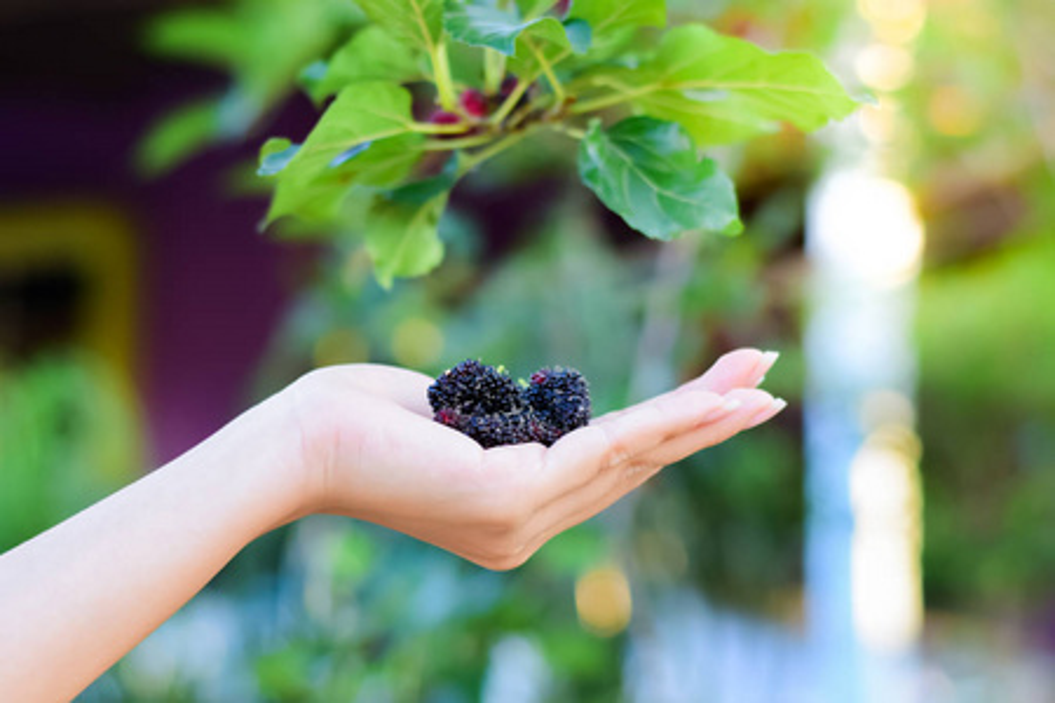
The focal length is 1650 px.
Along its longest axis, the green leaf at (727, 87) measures 9.0 cm.
